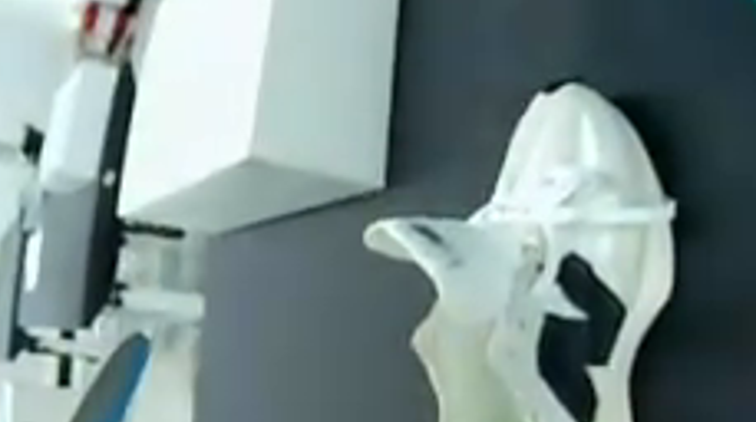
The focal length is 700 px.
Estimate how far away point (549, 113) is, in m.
0.414
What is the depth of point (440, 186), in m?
0.573
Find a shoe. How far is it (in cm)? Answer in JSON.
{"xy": [533, 354], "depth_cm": 36.2}
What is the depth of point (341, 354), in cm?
65.2
